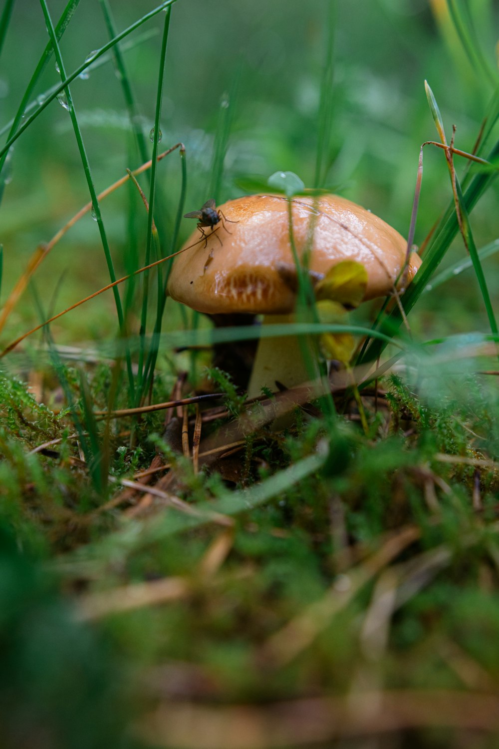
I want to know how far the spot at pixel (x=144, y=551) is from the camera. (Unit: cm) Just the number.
10.6
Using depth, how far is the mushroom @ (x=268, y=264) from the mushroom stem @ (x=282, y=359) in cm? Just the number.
3.6
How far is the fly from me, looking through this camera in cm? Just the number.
13.9
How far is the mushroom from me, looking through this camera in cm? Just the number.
12.9
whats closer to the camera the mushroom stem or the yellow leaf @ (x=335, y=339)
yellow leaf
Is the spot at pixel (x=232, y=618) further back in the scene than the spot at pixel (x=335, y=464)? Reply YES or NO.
NO.
